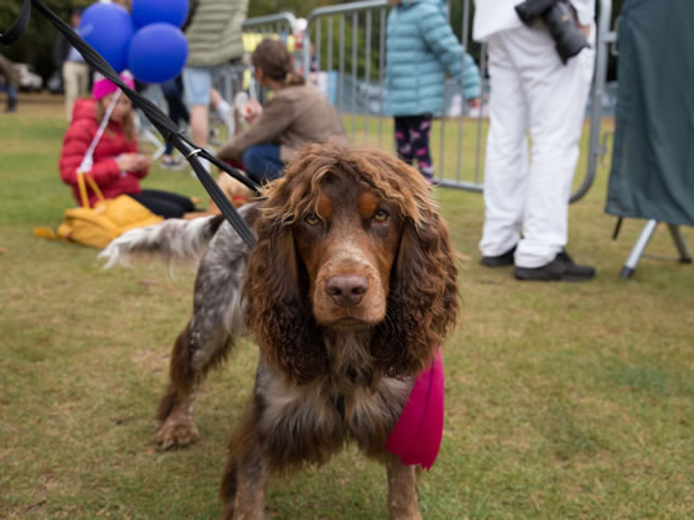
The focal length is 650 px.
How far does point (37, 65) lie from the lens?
47393 mm

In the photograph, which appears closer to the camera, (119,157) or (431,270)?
(431,270)

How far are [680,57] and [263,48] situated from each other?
3467 mm

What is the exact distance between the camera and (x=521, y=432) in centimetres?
299

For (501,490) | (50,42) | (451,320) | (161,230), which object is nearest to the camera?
(451,320)

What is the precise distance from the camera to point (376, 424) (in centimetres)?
214

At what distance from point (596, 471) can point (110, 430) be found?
215 centimetres

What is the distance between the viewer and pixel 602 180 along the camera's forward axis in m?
10.9

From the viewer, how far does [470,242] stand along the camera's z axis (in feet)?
21.1

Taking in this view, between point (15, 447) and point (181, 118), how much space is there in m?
8.52

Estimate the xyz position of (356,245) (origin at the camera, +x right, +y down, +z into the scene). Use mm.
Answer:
(26, -40, 1816)

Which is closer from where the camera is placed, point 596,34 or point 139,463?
point 139,463

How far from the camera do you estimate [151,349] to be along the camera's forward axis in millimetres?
3822

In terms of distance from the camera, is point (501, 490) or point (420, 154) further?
point (420, 154)

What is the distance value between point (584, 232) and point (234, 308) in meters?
5.21

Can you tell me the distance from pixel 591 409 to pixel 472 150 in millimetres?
10573

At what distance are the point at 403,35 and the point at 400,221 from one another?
4841 mm

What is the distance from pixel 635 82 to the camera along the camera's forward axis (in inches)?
190

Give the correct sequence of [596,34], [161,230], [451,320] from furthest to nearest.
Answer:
[596,34], [161,230], [451,320]

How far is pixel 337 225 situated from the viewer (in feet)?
6.08

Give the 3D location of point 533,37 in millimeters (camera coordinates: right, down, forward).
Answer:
(1395, -1664, 4846)

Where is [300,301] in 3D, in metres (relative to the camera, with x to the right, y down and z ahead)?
(-0.14, 0.13, 1.99)

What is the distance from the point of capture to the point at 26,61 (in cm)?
4555
